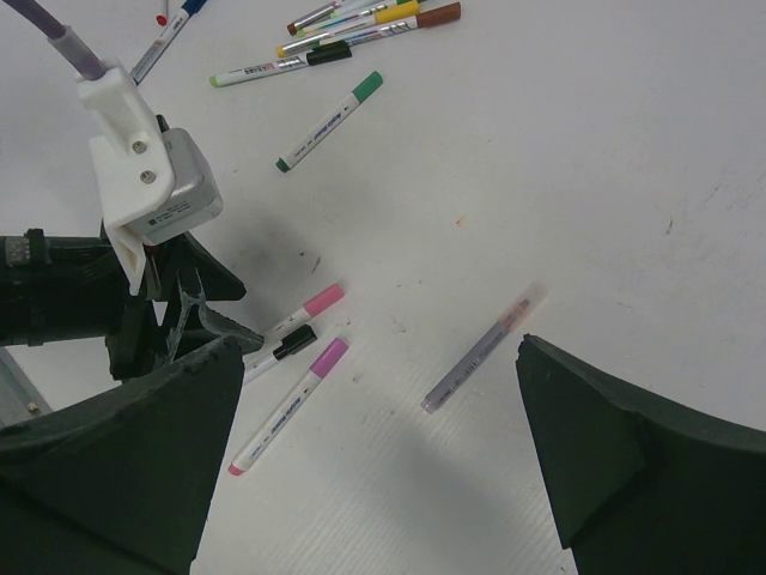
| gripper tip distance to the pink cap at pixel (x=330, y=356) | 20.2 centimetres |
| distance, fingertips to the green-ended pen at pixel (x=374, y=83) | 33.5 centimetres |
